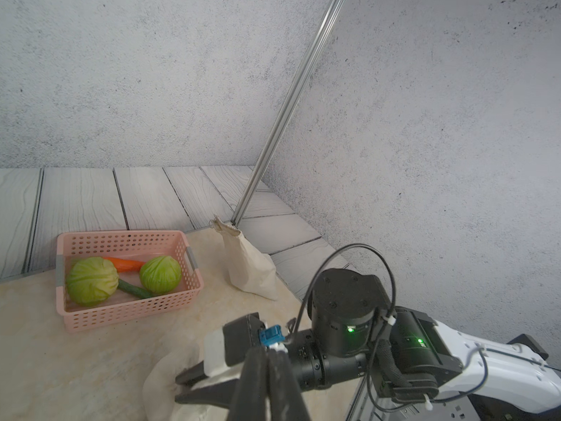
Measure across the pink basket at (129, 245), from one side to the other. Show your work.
Real span ≈ 21.6 cm
Opposite edges: (127, 231), (130, 319)
Apparent span = √((130 - 127)² + (319 - 231)²) = 88 px
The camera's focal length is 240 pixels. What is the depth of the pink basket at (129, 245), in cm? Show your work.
Distance = focal length × real span / apparent span = 240 × 21.6 / 88 = 58.9 cm
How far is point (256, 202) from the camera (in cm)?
102.9
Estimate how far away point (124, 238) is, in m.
0.64
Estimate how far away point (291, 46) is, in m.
0.72
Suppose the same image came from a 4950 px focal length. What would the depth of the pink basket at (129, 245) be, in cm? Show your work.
Distance = focal length × real span / apparent span = 4950 × 21.6 / 88 = 1215.0 cm
